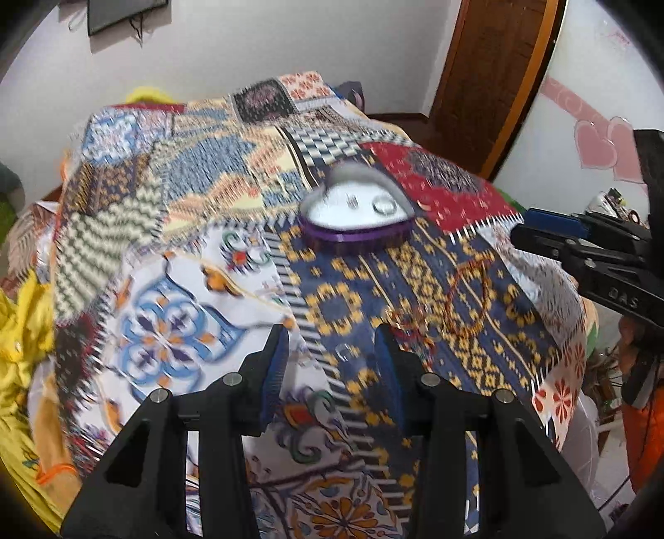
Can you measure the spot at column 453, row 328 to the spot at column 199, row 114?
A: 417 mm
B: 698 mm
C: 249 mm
B: 698 mm
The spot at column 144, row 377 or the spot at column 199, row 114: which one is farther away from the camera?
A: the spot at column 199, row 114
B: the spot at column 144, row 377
A: the spot at column 199, row 114
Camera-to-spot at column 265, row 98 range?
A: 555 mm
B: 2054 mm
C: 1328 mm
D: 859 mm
A: 555 mm
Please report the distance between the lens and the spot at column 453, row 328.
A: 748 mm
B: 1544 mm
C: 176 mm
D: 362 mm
C: 176 mm
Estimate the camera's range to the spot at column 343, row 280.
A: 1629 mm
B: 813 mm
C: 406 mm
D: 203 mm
D: 203 mm
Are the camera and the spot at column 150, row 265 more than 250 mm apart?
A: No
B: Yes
A: No
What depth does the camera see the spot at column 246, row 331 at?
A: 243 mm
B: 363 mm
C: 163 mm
C: 163 mm
